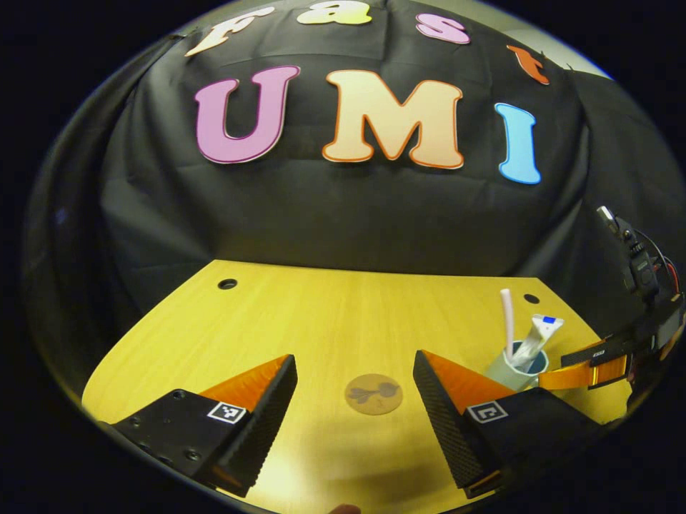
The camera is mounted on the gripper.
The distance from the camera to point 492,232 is 57.6 centimetres.
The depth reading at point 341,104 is 42.7 centimetres.
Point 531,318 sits 42.1 centimetres from the camera.
